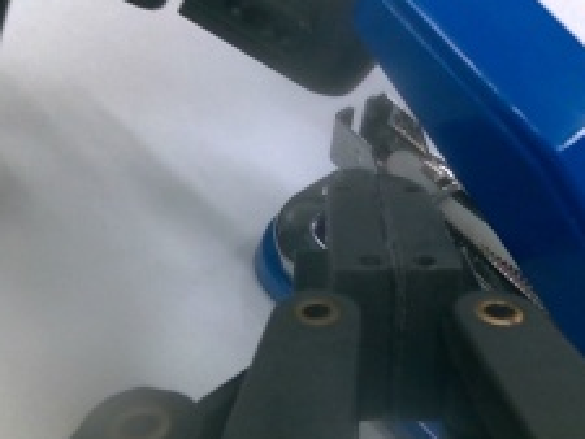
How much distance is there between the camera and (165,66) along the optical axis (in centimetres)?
19.5

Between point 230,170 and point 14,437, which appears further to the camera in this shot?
point 230,170

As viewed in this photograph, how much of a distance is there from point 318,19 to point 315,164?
69mm

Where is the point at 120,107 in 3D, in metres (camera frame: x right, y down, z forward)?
(-0.055, -0.036, 0.181)

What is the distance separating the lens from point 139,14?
0.215 m

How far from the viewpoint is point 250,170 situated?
16.6 cm

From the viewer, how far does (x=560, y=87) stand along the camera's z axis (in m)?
0.077

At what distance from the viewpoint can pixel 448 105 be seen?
88mm

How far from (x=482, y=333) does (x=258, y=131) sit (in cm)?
12.4

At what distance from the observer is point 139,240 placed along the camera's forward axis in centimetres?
15.0

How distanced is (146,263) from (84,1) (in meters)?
0.129

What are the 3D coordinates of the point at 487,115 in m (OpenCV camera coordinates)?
(0.029, -0.016, 0.083)

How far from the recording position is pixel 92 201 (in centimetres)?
15.8

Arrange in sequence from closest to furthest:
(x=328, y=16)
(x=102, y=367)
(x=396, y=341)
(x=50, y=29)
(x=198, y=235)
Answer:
1. (x=396, y=341)
2. (x=328, y=16)
3. (x=102, y=367)
4. (x=198, y=235)
5. (x=50, y=29)

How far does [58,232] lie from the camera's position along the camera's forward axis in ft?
0.495

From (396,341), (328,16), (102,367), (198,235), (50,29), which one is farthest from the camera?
(50,29)

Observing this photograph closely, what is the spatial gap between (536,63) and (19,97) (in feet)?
0.533

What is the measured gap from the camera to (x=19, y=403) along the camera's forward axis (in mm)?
124

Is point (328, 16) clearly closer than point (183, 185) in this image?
Yes

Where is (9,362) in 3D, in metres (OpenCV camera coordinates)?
(-0.062, 0.031, 0.129)

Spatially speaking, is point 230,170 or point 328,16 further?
point 230,170

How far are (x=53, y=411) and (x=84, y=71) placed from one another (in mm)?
117

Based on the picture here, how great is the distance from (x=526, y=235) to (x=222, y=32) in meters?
0.065
